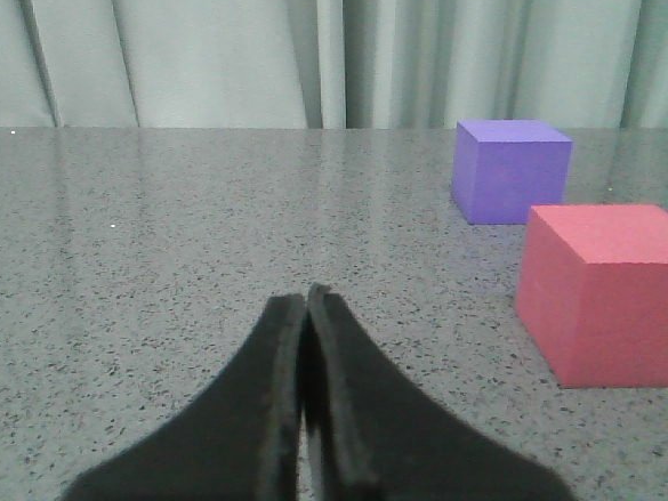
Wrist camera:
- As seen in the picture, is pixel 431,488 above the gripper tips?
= no
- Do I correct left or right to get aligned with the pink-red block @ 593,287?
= right
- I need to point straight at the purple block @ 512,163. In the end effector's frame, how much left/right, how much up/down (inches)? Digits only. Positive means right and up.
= (5.6, -1.4)
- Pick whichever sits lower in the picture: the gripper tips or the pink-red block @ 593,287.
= the gripper tips
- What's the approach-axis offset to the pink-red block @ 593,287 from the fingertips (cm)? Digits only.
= 9.6
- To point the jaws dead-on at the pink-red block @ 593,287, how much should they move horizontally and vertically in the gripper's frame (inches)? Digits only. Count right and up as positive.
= (4.5, -1.4)
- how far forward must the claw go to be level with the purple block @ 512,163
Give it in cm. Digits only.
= 26.1
